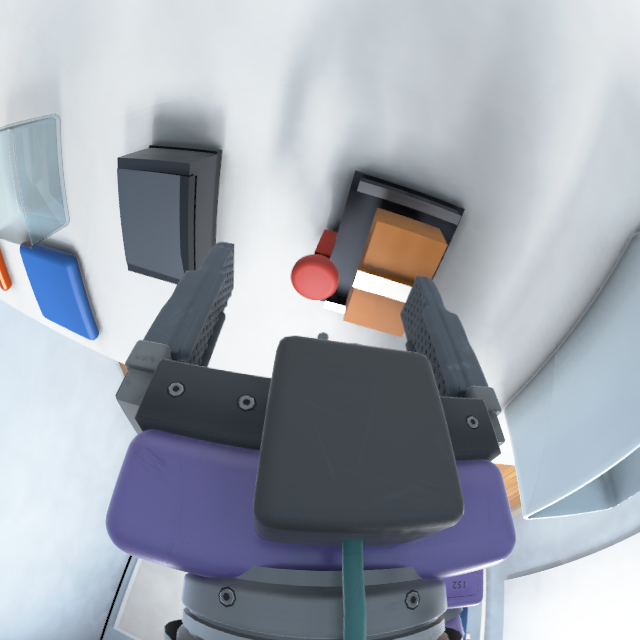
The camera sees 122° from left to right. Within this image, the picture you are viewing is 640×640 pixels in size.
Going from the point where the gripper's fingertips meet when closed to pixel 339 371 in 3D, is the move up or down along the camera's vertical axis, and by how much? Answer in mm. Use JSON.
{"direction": "down", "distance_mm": 30}

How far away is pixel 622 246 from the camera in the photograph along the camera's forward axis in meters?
0.162

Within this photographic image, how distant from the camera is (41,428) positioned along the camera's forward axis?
1.175 metres

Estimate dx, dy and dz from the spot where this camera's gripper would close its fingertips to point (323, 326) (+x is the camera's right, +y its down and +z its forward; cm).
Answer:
(0.1, 2.7, 11.9)

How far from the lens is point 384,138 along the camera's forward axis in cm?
16.9

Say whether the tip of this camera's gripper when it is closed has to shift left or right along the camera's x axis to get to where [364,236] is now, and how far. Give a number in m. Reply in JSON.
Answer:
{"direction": "right", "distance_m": 0.030}

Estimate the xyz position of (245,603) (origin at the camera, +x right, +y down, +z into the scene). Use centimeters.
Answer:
(-1.2, 4.6, 3.3)

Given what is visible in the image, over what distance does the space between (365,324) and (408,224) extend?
0.075 m

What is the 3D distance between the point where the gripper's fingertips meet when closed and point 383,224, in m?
0.048

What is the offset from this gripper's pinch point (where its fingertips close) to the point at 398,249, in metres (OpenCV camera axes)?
(0.044, -0.021, 0.013)

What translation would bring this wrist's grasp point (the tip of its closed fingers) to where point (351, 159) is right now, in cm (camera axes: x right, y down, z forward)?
(1.9, -8.7, 2.5)

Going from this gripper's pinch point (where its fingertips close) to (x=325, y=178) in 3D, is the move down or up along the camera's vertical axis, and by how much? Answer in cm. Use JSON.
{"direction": "up", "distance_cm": 7.7}

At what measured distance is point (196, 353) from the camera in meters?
0.107

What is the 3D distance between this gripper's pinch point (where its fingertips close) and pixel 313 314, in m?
0.113

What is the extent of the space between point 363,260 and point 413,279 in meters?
0.034

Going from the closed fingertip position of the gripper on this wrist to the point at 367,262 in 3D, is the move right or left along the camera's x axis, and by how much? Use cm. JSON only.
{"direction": "right", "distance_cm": 2.7}

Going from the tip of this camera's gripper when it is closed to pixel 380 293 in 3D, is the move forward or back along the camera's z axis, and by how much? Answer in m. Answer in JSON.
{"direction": "forward", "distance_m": 0.028}

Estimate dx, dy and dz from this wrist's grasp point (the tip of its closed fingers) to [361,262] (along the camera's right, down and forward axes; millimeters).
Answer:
(25, -16, 35)

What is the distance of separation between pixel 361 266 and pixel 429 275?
0.043 meters

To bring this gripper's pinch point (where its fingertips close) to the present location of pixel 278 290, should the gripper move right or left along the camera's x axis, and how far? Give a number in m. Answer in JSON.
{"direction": "left", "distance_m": 0.038}
